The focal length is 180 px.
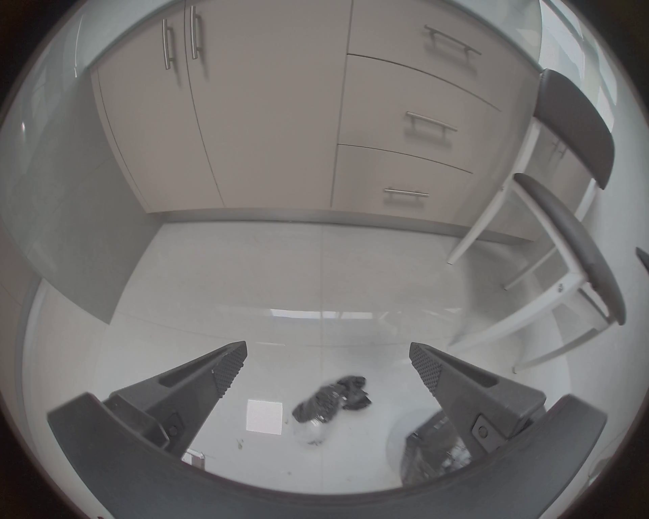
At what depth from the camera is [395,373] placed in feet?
1.265

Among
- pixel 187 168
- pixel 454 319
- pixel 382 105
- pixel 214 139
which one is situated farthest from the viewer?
pixel 454 319

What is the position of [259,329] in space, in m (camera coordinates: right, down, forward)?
(-0.177, 0.187, 0.437)

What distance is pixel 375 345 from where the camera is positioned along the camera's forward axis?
432 millimetres

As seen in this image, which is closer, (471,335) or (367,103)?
(367,103)

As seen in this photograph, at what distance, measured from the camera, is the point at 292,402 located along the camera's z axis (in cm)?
33.5

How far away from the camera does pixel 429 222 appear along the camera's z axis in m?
0.678

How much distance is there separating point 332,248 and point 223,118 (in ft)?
1.707

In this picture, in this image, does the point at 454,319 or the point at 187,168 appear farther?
the point at 454,319

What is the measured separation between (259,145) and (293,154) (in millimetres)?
98

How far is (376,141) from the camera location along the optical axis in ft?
1.285

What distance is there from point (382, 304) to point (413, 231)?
40.2cm

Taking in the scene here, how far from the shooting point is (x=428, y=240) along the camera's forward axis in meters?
0.696

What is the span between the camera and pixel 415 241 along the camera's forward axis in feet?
2.248

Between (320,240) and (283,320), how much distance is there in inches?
12.53

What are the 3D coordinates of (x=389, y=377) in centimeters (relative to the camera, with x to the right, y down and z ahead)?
(16.5, 30.0, 38.0)

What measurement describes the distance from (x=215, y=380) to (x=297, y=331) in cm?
40.8

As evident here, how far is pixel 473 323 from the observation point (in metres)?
0.471

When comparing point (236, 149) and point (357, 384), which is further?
point (236, 149)

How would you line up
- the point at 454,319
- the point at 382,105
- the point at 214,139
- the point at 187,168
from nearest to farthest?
the point at 382,105, the point at 214,139, the point at 187,168, the point at 454,319

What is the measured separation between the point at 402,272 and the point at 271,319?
0.452 m

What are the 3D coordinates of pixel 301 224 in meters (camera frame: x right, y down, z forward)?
(-0.095, -0.142, 0.690)

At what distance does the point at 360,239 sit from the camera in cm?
66.5
